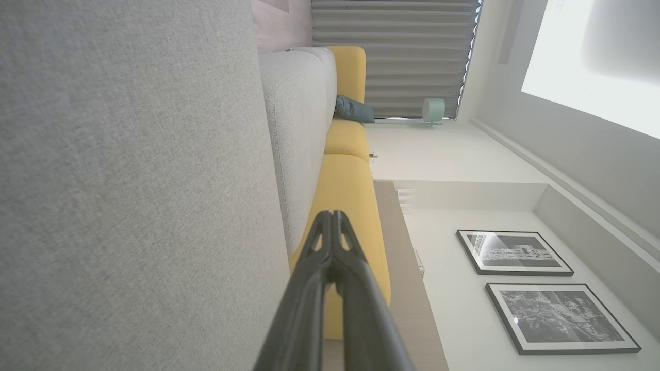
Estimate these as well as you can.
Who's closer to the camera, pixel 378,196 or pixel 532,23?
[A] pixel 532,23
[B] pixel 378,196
B
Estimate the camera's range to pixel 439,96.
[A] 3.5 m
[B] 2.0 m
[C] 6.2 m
A
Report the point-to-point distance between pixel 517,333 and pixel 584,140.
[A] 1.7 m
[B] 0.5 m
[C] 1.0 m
A
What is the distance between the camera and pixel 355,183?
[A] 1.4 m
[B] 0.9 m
A
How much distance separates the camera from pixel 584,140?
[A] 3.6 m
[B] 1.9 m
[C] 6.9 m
B
